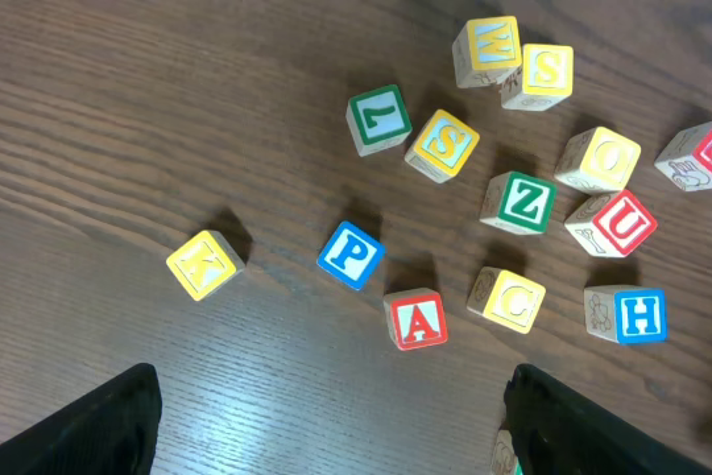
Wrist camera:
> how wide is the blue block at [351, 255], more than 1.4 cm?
Yes
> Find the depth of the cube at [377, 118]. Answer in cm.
24.7
